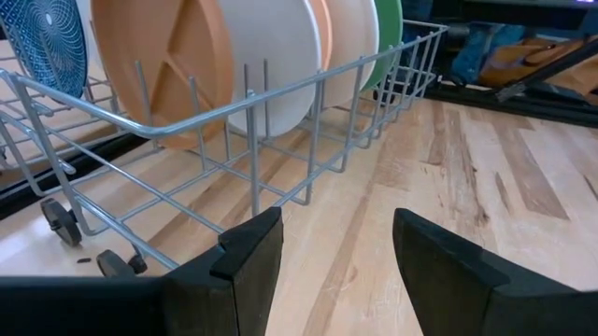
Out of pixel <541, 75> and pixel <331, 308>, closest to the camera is pixel <331, 308>.
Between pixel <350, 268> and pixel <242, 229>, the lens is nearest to pixel <242, 229>.
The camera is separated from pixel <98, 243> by twenty-seven centimetres.
